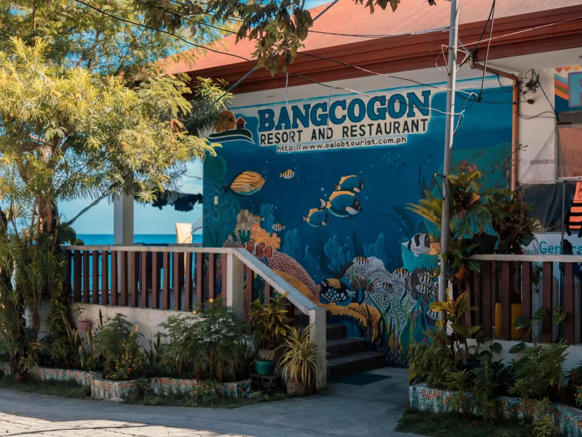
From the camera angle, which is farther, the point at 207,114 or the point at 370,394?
the point at 207,114

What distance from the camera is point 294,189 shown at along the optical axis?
11.4 m

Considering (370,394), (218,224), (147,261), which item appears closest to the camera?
(370,394)

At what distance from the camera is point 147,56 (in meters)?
10.7

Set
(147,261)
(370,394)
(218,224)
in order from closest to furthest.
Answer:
(370,394) < (147,261) < (218,224)

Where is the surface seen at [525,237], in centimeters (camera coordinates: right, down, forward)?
(257, 20, 747)

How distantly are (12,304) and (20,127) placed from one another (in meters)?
2.63

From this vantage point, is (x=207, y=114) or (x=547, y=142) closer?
(x=547, y=142)

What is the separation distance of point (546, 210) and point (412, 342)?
8.70 ft

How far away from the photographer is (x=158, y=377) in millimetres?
8729

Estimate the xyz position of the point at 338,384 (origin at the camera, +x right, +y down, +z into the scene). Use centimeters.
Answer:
(61, 214, 874)

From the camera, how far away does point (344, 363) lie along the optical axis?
9299mm

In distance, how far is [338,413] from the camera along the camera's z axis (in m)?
7.35

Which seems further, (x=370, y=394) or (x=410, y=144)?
(x=410, y=144)

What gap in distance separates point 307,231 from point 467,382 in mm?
4742

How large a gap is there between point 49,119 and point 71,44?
69.8 inches

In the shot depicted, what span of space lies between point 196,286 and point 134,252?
1.24m

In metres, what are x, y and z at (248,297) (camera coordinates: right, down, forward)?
(-0.56, 1.03, 8.87)

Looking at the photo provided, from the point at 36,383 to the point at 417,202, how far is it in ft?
20.2

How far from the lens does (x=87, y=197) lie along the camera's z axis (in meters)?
9.78

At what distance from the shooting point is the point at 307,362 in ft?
26.6

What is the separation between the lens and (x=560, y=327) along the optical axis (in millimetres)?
7041

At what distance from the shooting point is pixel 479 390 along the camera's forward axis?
671cm
